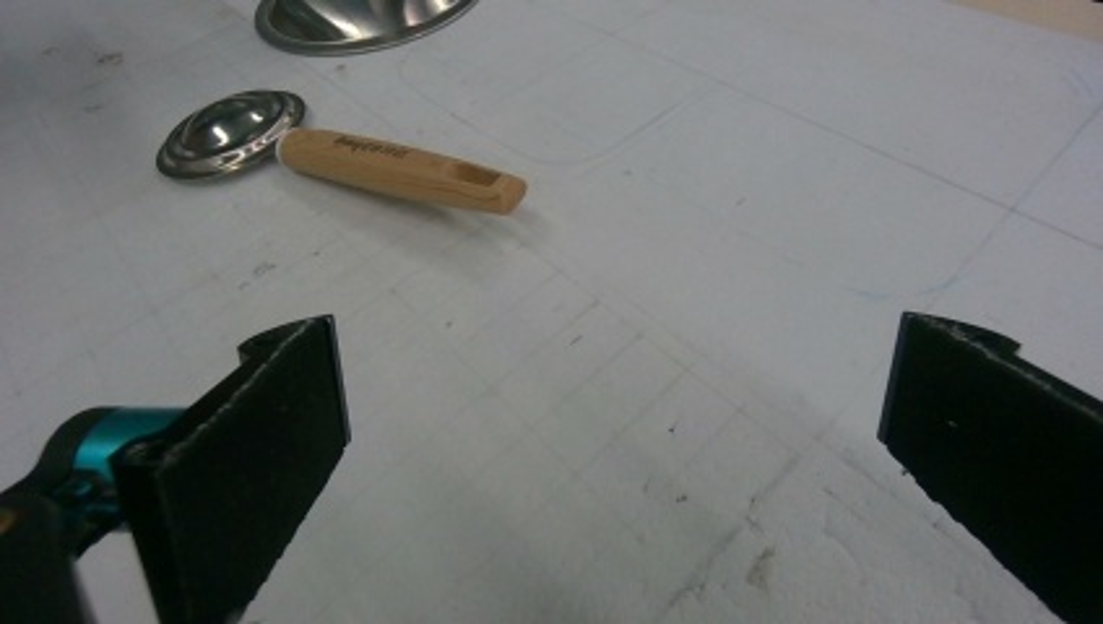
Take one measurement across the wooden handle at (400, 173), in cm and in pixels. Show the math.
Actual size ~ 2.0 cm
Edges: (395, 196), (407, 145)
Apparent size = sqrt((407 - 395)**2 + (196 - 145)**2) = 52 px
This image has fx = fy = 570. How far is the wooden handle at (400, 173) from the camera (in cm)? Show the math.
Distance = focal length * actual size / apparent size = 570 * 2.0 / 52 = 21.9 cm
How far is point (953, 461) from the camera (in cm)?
7.5
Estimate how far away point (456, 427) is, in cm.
17.0
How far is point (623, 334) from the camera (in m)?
0.184
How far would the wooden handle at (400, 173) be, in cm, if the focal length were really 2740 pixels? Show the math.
Distance = focal length * actual size / apparent size = 2740 * 2.0 / 52 = 105.4 cm
